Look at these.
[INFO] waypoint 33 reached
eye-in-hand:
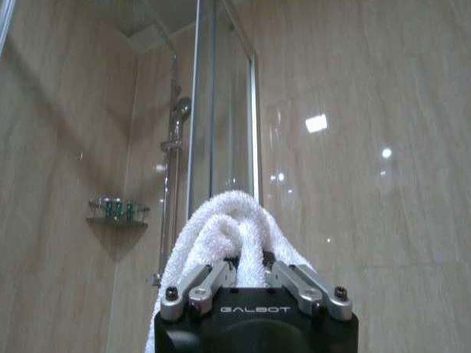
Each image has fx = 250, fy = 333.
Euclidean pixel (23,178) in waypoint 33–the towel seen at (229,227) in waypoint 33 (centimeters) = 127
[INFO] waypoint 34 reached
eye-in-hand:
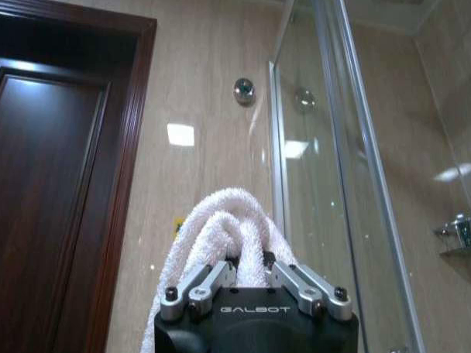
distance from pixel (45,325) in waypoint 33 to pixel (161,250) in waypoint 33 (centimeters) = 53
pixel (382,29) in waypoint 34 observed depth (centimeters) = 140
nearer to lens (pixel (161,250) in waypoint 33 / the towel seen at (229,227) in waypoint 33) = towel seen at (229,227) in waypoint 33
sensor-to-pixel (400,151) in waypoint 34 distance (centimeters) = 108
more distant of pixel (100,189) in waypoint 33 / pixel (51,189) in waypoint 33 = pixel (100,189) in waypoint 33
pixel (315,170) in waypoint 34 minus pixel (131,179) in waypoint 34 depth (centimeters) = -15
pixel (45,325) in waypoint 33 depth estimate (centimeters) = 107
